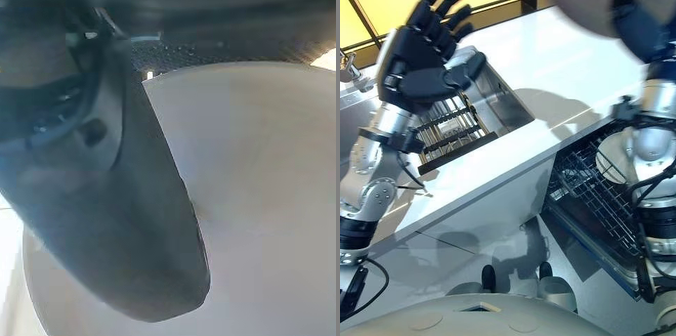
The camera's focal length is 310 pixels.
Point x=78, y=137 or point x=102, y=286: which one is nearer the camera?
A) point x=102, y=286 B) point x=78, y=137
B) point x=78, y=137
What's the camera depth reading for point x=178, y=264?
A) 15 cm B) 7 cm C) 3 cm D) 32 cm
B) 7 cm
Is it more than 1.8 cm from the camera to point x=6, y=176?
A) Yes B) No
A) Yes
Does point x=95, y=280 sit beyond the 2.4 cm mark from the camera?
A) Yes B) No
A) Yes
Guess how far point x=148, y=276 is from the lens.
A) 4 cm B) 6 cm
B) 6 cm
